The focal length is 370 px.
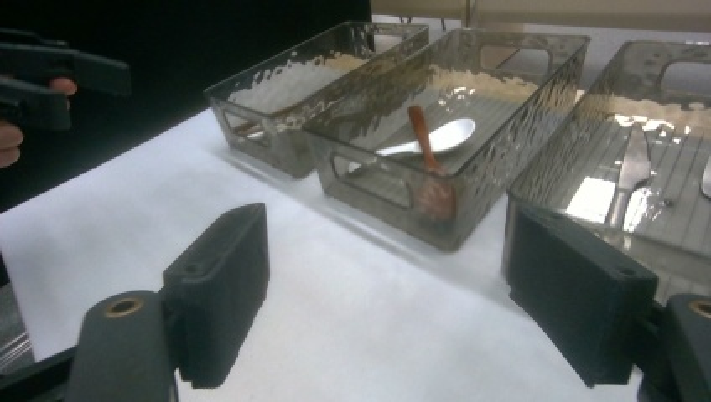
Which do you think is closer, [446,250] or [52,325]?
[446,250]

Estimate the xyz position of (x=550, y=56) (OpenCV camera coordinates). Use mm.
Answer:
(209, -155, 385)

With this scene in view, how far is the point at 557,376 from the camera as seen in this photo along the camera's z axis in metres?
0.204

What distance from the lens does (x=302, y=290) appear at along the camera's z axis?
0.282 meters

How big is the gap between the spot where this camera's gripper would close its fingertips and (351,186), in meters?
0.207

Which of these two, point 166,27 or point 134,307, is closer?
point 134,307

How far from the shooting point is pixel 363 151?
273 mm

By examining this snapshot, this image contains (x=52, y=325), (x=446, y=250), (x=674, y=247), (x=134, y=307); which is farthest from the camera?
(x=52, y=325)

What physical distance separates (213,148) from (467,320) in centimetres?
38.3

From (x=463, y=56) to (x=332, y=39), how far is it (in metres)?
0.203

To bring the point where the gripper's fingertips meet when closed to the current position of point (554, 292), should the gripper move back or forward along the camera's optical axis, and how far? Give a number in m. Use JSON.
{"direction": "back", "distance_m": 0.034}

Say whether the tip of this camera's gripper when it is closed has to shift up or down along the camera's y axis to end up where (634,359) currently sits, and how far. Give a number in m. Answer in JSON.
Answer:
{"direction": "down", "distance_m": 0.022}

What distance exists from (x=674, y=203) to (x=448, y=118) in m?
0.225

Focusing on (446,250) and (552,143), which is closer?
(552,143)

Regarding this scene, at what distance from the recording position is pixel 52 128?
22.2cm

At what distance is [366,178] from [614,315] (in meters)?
0.305

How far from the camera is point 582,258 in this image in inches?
2.76

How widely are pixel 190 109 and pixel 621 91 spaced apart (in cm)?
62.8

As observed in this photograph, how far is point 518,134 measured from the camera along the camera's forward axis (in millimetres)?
294

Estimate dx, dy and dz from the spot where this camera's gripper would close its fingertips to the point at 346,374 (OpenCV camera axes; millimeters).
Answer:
(-14, 102, 115)

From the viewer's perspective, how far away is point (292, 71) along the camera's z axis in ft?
1.686

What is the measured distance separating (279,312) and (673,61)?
0.408 meters

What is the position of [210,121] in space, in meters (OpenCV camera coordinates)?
(-0.214, -0.119, 0.540)

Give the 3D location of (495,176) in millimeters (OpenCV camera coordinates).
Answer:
(111, -19, 286)

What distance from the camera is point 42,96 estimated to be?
0.212 metres

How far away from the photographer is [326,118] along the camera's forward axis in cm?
33.8

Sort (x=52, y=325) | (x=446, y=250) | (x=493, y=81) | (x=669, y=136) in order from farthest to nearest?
(x=493, y=81)
(x=669, y=136)
(x=52, y=325)
(x=446, y=250)
